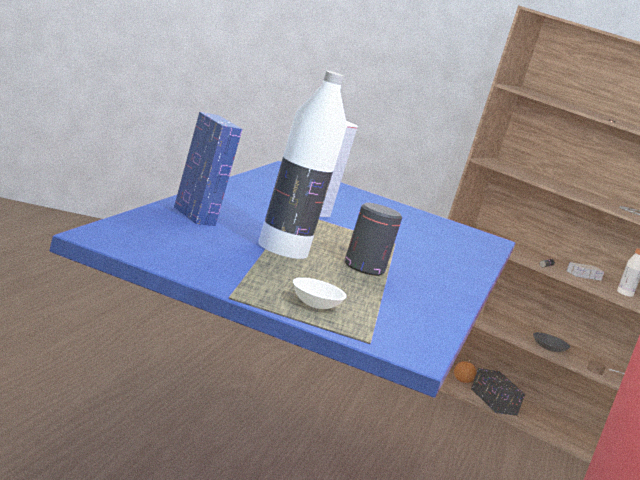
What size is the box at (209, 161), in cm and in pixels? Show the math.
Physical span ≈ 18.3 cm
Edge pixels: (194, 221), (221, 117)
Apparent span = √((221 − 194)² + (221 − 117)²) = 107 px
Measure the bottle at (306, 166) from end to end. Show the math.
Physical span ≈ 31.2 cm
Edge pixels: (280, 254), (335, 73)
Apparent span = √((335 − 280)² + (254 − 73)²) = 189 px
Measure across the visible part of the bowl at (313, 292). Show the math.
Physical span ≈ 7.0 cm
Edge pixels: (294, 286), (340, 302)
Apparent span = √((340 − 294)² + (302 − 286)²) = 49 px
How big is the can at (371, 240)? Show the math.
Physical span ≈ 12.0 cm
Edge pixels: (362, 272), (383, 206)
Apparent span = √((383 − 362)² + (272 − 206)²) = 69 px
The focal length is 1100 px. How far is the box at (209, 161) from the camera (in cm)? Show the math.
Distance = focal length × physical span / apparent span = 1100 × 18.3 / 107 = 188.1 cm
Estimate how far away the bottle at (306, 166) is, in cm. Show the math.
Distance = focal length × physical span / apparent span = 1100 × 31.2 / 189 = 181.6 cm
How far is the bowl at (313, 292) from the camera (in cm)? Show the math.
Distance = focal length × physical span / apparent span = 1100 × 7.0 / 49 = 157.1 cm
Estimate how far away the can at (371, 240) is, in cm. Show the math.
Distance = focal length × physical span / apparent span = 1100 × 12.0 / 69 = 191.3 cm
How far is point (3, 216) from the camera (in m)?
3.849
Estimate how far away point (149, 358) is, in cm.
302.2
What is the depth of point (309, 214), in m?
1.834
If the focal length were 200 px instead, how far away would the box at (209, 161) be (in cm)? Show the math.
Distance = focal length × physical span / apparent span = 200 × 18.3 / 107 = 34.2 cm
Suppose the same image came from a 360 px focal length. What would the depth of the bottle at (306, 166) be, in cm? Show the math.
Distance = focal length × physical span / apparent span = 360 × 31.2 / 189 = 59.4 cm
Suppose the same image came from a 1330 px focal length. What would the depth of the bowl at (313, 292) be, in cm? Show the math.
Distance = focal length × physical span / apparent span = 1330 × 7.0 / 49 = 190.0 cm
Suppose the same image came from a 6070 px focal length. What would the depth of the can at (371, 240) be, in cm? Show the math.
Distance = focal length × physical span / apparent span = 6070 × 12.0 / 69 = 1055.7 cm
